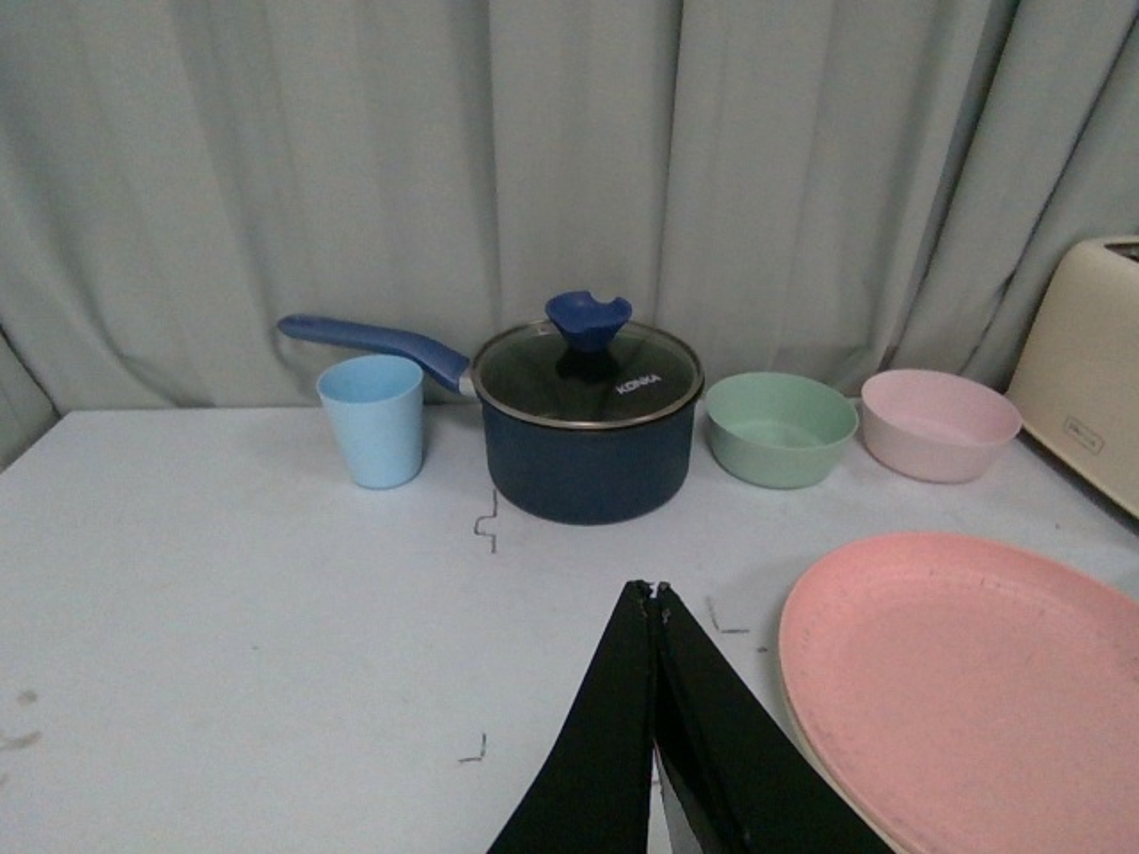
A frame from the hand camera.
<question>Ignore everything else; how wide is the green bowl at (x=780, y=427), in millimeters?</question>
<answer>About 112 millimetres.</answer>
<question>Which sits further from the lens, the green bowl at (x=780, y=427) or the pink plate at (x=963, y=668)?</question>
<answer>The green bowl.</answer>
